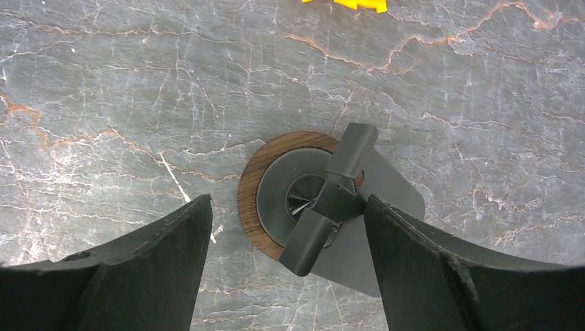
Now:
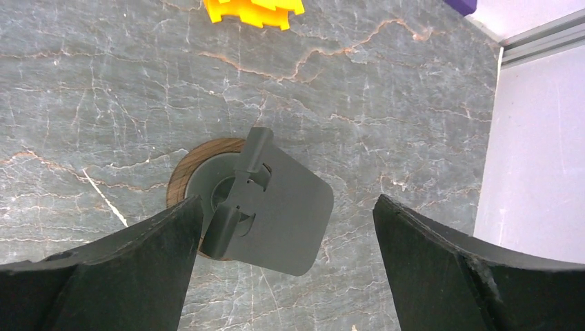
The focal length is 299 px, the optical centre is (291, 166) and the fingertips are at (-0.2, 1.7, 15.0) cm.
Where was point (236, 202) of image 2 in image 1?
[324, 208]
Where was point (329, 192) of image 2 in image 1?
[421, 205]
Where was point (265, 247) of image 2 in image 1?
[345, 263]
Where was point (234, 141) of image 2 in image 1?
[314, 135]
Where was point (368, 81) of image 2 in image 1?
[472, 76]
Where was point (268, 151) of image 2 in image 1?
[368, 152]
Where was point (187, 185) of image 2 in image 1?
[261, 179]
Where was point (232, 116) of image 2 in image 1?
[314, 107]
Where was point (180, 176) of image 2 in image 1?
[254, 169]
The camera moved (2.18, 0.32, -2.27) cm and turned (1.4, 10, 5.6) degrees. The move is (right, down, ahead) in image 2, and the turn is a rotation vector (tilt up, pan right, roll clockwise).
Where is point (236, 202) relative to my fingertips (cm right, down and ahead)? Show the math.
In image 1: (324, 208)
Lens distortion: small
Without the rotation = (324, 208) rotated by (-1.4, -10, -5.6) degrees = (276, 214)
Parallax in x = 276 − 236 = 40 px
Pixels from centre = 276 − 291 = -15 px
Depth = (focal length × move right − pixels from centre × move ahead) ÷ parallax = (299 × 2.18 − (-15) × (-2.27)) ÷ 40 = (651.82 − 34.05) ÷ 40 = 617.77 ÷ 40 = 15.4 cm
Right of the camera = (x − centre x) × depth ÷ focal length = (236 − 291) × 15.4 ÷ 299 = -2.8 cm
Down from the camera = (y − centre y) × depth ÷ focal length = (202 − 166) × 15.4 ÷ 299 = 1.9 cm
Offset = (right, down, depth) − fingertips = (-2.8, 1.9, 15.4) − (-0.2, 1.7, 15.0) = (-2.6, 0.2, 0.4) cm
If I closed now, would that point be between the fingertips? maybe
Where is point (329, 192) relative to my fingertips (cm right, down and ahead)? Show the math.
In image 1: (421, 205)
Lens distortion: small
Without the rotation = (421, 205) rotated by (-1.4, -10, -5.6) degrees = (366, 200)
Parallax in x = 366 − 329 = 37 px
Pixels from centre = 366 − 291 = 75 px
Depth = (focal length × move right − pixels from centre × move ahead) ÷ parallax = (299 × 2.18 − 75 × (-2.27)) ÷ 37 = (651.82 − (-170.25)) ÷ 37 = 822.07 ÷ 37 = 22.2 cm
Right of the camera = (x − centre x) × depth ÷ focal length = (329 − 291) × 22.2 ÷ 299 = 2.8 cm
Down from the camera = (y − centre y) × depth ÷ focal length = (192 − 166) × 22.2 ÷ 299 = 1.9 cm
Offset = (right, down, depth) − fingertips = (2.8, 1.9, 22.2) − (-0.2, 1.7, 15.0) = (3.0, 0.2, 7.2) cm
If I closed now, would that point be between the fingertips? no
